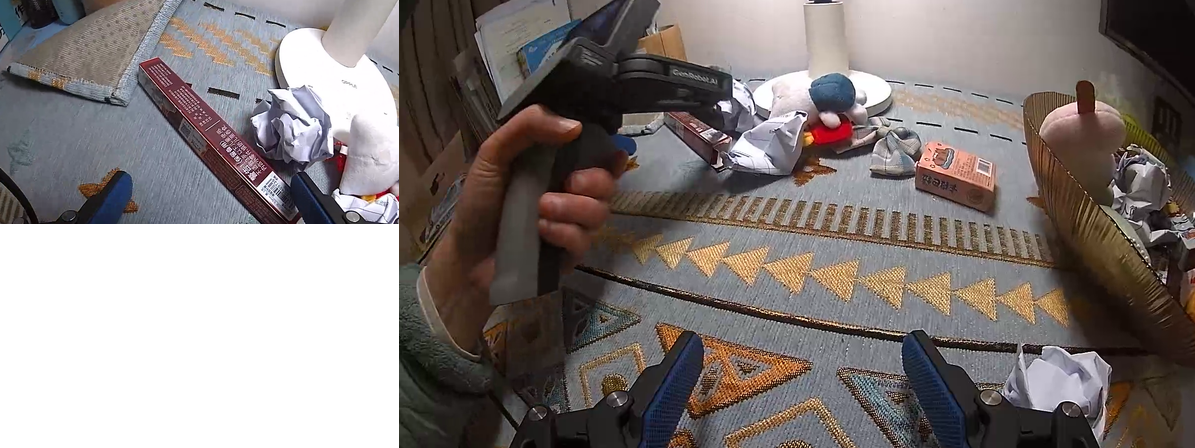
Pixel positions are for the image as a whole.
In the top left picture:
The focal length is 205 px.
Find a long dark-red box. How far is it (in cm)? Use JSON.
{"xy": [212, 144], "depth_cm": 12.4}
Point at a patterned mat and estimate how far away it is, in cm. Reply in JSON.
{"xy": [55, 133], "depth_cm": 13.4}
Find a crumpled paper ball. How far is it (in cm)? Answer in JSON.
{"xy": [292, 127], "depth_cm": 10.4}
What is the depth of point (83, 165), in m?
0.125
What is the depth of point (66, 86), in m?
0.144
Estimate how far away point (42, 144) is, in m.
0.127
